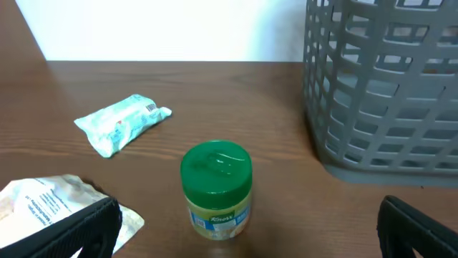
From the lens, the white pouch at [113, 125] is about 34.0 cm away.
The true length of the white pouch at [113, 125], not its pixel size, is 10.9 cm.
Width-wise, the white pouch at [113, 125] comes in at 6.0 cm.
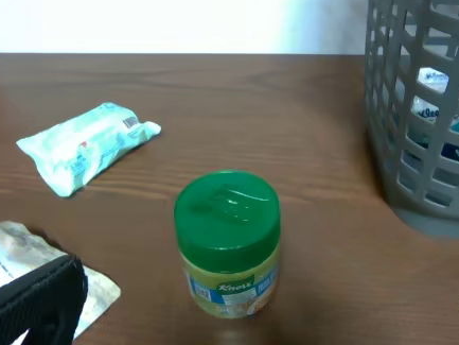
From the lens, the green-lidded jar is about 20.0 cm away.
